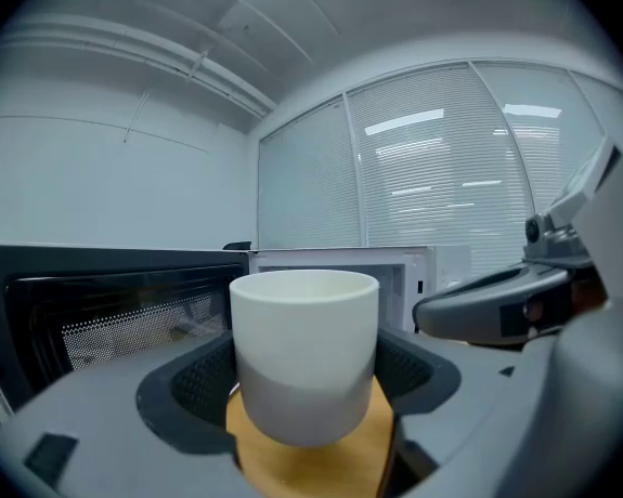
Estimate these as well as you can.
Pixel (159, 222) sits 114 cm from the camera.
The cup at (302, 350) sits 5 cm from the camera.
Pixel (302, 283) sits 10 cm from the camera.
